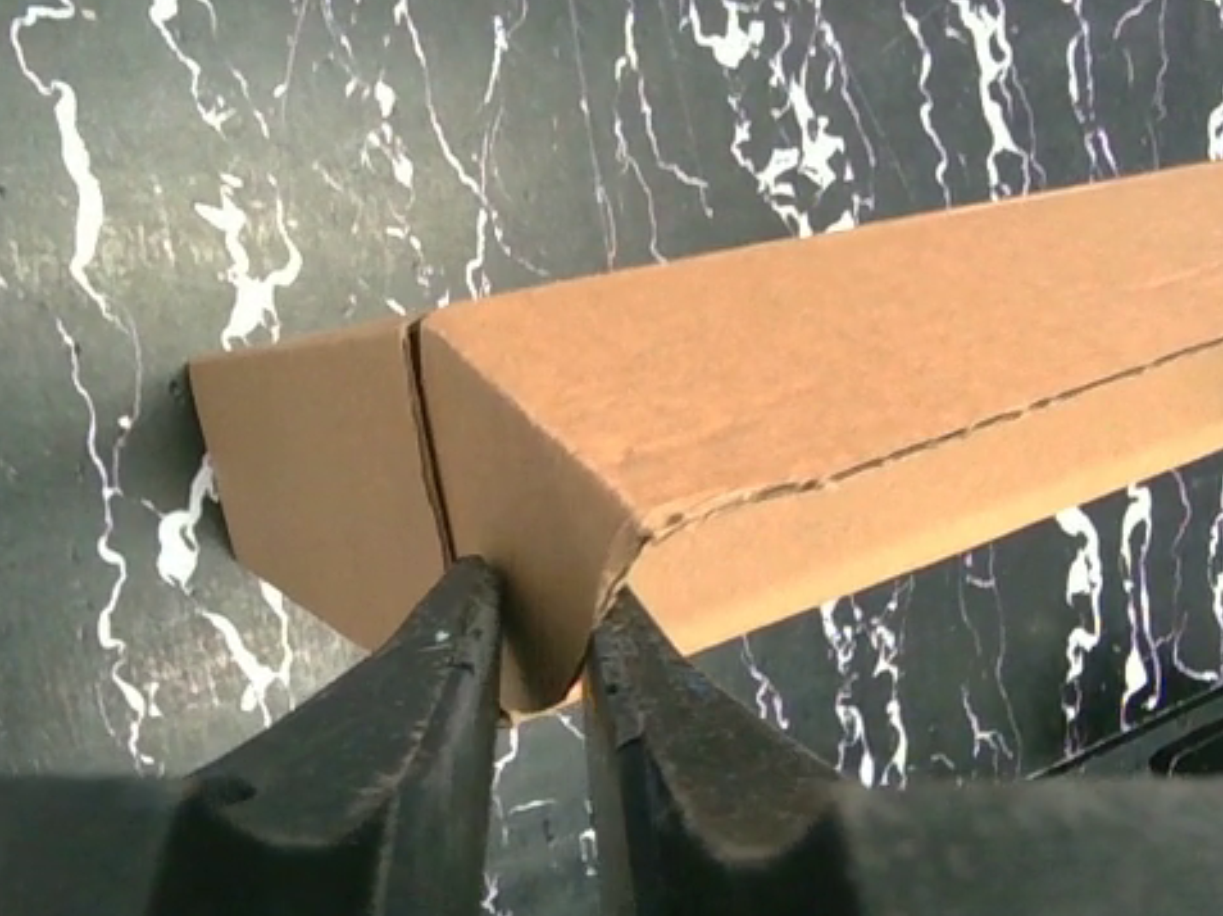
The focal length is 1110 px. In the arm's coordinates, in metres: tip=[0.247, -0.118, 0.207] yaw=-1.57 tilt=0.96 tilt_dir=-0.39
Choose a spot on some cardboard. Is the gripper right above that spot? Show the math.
Cardboard: at (734, 429)
Going straight down, the gripper lands at: (291, 508)
Gap right in the picture ≈ 0.012 m
Gap up in the picture ≈ 0.020 m
Picture right, in the arm's axes = (cos(yaw), sin(yaw)) = (cos(-1.57), sin(-1.57)) = (0.001, -1.000)
Picture up, in the arm's axes = (-sin(yaw), cos(yaw)) = (1.000, 0.001)
Move = gap right · picture right + gap up · picture up = 0.012 · (0.001, -1.000) + 0.020 · (1.000, 0.001) = (0.020, -0.012) m
Target = tip + move = (0.247, -0.118) + (0.020, -0.012) = (0.267, -0.130) m
Distance to move = √(0.020² + (-0.012)²) = 0.023 m
Lined up (within 0.02 m)? 0.023 ≥ 0.02, so no
